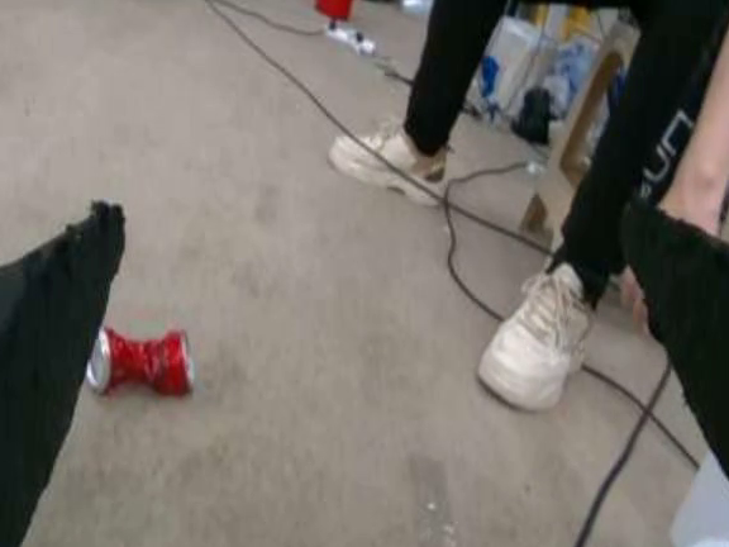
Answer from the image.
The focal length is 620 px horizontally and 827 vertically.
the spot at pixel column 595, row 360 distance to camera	113.5 centimeters
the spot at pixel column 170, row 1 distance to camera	216.9 centimeters
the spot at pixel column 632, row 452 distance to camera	94.6 centimeters
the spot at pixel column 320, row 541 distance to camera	62.3 centimeters
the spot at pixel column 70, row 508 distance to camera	54.8 centimeters
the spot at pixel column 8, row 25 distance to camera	142.5 centimeters
